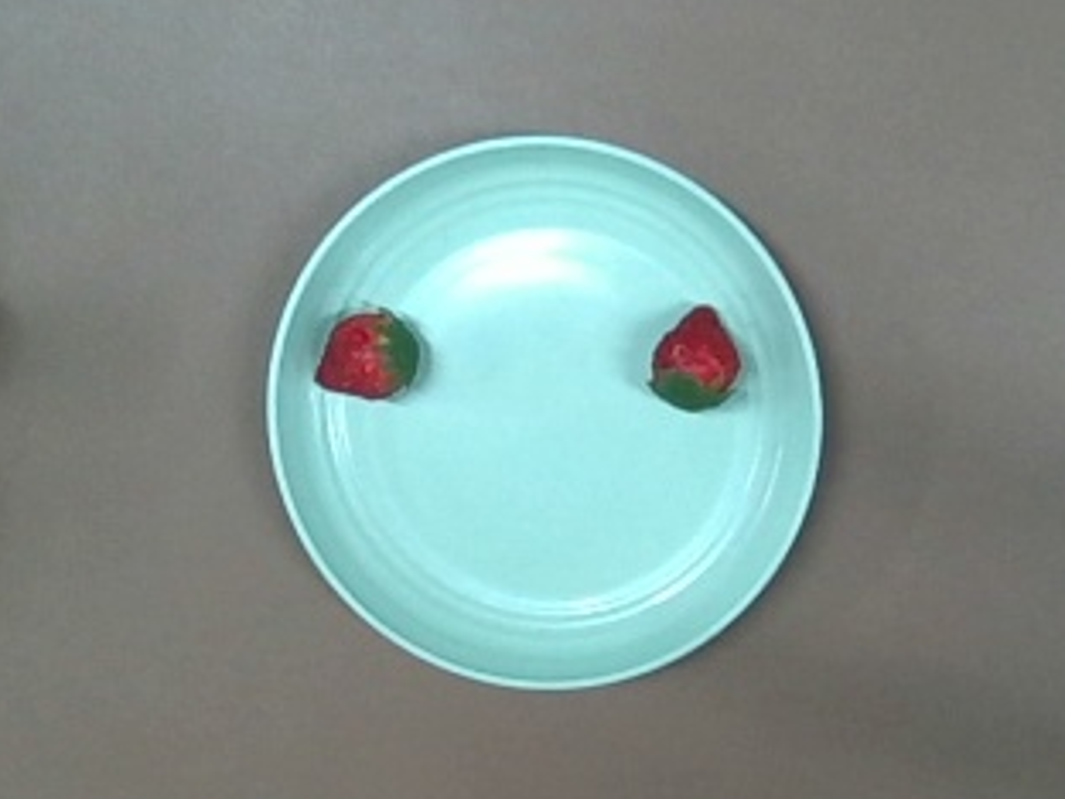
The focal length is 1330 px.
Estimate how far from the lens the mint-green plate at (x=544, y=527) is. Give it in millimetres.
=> 503 millimetres
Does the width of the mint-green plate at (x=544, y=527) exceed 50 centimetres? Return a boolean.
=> false
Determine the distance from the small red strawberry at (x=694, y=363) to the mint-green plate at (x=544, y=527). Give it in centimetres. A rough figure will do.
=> 9 centimetres
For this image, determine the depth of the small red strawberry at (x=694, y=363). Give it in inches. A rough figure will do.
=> 18 inches
